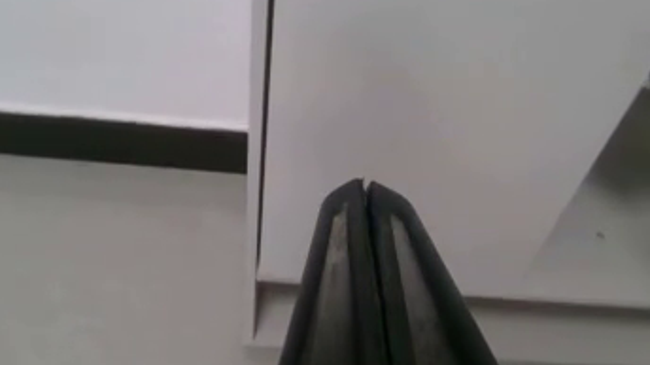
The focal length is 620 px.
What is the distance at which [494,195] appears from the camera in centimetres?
43.4

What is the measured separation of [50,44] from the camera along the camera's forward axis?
0.619 metres

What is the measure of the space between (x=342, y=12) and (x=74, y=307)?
42.8 cm

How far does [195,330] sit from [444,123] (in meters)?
0.344

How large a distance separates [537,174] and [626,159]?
0.264m

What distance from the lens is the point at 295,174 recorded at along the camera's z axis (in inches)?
16.27

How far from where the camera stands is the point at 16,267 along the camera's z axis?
0.613 meters

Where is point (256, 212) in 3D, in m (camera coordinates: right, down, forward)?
(-0.051, 0.022, 0.438)

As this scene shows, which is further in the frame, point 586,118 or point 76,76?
point 76,76

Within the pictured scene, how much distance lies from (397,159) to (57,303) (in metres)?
0.390

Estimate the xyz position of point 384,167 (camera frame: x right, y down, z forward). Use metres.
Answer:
(0.038, -0.009, 0.410)

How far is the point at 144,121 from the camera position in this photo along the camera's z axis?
68.1 centimetres

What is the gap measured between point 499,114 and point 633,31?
85mm

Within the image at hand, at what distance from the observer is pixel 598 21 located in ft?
1.110

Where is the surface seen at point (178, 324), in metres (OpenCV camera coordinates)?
(-0.148, 0.142, 0.597)

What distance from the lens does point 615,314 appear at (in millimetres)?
658

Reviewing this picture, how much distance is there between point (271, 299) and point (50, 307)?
0.220 metres

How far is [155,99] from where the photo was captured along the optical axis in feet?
2.181

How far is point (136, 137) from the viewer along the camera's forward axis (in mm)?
685

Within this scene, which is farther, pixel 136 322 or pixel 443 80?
pixel 136 322
